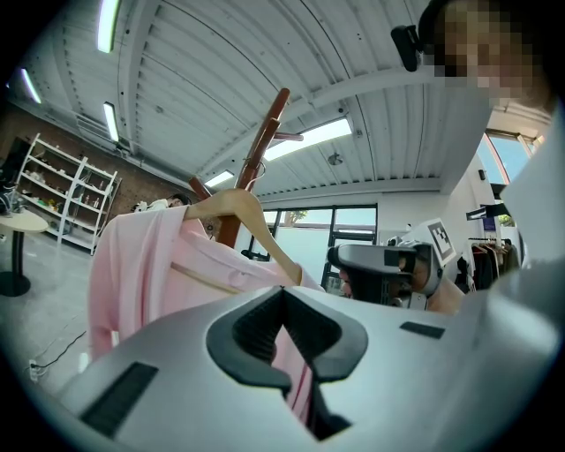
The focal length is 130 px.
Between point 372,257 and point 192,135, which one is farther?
point 192,135

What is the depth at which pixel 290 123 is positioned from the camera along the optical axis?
1548 millimetres

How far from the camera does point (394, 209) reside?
2136mm

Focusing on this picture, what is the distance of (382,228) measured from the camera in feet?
7.221

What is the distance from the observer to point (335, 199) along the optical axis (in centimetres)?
302.8

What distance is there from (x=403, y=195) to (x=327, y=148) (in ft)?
5.837

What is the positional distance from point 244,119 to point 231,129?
0.323 meters

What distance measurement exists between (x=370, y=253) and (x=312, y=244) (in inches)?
125.60

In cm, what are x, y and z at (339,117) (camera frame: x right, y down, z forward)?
(55.0, -102.3, 101.6)

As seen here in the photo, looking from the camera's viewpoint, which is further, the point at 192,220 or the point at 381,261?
the point at 192,220

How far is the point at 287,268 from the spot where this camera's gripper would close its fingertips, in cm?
8.2

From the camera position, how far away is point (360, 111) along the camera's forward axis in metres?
1.146

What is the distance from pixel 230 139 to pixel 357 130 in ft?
6.384

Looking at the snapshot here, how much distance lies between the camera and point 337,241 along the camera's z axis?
112.69 inches

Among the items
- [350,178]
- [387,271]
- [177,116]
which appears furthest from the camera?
[350,178]

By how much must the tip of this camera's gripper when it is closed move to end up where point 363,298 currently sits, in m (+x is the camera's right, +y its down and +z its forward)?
(0.095, 0.040, 0.031)

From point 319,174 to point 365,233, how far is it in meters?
1.584

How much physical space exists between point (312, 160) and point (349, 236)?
1.759 metres

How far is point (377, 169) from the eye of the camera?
6.653ft

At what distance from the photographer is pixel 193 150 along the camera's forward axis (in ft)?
7.534

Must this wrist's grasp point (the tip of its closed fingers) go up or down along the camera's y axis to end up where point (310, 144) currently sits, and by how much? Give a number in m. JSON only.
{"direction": "up", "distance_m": 0.993}

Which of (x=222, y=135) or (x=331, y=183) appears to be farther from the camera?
(x=331, y=183)

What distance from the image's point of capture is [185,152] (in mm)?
2348

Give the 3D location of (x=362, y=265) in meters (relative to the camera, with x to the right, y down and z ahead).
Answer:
(0.085, 0.043, 0.126)

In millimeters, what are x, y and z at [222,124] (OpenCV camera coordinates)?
(-882, -1513, 1627)

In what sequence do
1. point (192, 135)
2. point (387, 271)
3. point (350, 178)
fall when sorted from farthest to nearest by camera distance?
point (350, 178), point (192, 135), point (387, 271)

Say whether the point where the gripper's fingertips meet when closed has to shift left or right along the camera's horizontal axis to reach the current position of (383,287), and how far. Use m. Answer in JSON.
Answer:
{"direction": "right", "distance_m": 0.123}
